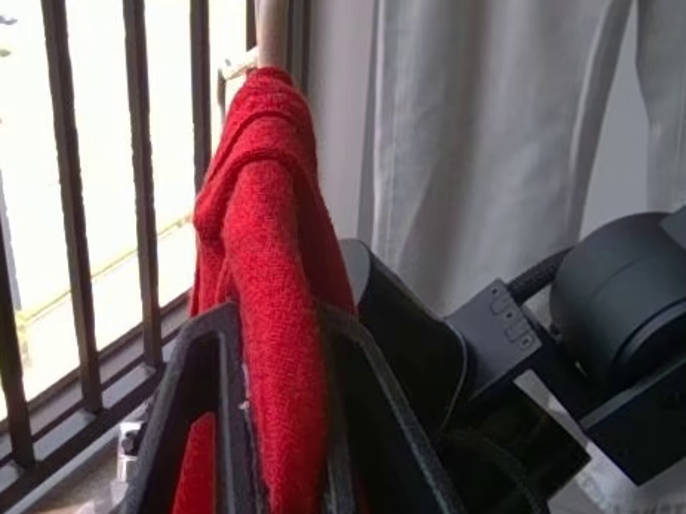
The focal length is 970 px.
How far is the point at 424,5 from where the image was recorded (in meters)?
0.850

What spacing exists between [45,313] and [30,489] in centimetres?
21.5

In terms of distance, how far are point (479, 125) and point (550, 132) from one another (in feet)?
0.198

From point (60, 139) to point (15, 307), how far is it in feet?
0.656

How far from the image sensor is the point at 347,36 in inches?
61.60

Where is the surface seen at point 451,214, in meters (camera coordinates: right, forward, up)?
(0.092, 0.921, 0.038)

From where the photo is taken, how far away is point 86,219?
1.145m

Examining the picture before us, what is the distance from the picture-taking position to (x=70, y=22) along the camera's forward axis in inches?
41.92

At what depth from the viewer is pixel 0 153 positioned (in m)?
1.017

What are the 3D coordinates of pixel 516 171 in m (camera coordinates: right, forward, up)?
(0.143, 0.883, 0.072)

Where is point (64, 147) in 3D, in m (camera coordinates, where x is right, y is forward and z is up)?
(-0.318, 1.081, 0.126)

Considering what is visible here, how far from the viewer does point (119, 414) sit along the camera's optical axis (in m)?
1.238

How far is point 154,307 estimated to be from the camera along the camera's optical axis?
1.299m

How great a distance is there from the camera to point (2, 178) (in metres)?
1.029

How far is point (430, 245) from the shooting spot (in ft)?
3.068
